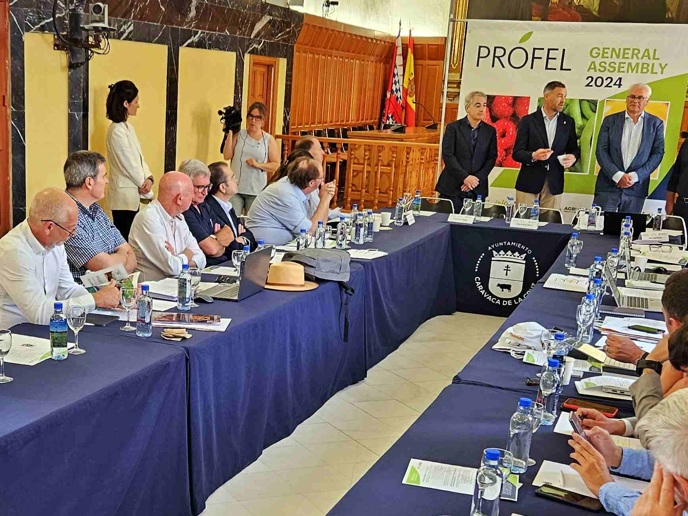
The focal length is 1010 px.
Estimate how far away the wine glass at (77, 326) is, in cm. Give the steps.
Edge pixels: (78, 303), (74, 354)
Real size parallel to the image plane ≈ 19.9 cm
Apparent size = √((78 − 74)² + (354 − 303)²) = 51 px
Depth = focal length × real size ÷ apparent size = 1010 × 19.9 ÷ 51 = 394.1 cm
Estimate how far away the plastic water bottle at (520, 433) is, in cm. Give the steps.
Edge pixels: (523, 398), (516, 469)
Real size parallel to the image plane ≈ 19.2 cm
Apparent size = √((523 − 516)² + (469 − 398)²) = 71 px
Depth = focal length × real size ÷ apparent size = 1010 × 19.2 ÷ 71 = 273.1 cm
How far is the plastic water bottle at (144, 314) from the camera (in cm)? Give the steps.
Edge pixels: (144, 284), (143, 337)
Real size parallel to the image plane ≈ 21.6 cm
Apparent size = √((144 − 143)² + (337 − 284)²) = 53 px
Depth = focal length × real size ÷ apparent size = 1010 × 21.6 ÷ 53 = 411.6 cm
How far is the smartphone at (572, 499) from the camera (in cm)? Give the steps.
Edge pixels: (533, 488), (603, 507)
Real size parallel to the image plane ≈ 18.3 cm
Apparent size = √((603 − 533)² + (507 − 488)²) = 73 px
Depth = focal length × real size ÷ apparent size = 1010 × 18.3 ÷ 73 = 253.2 cm
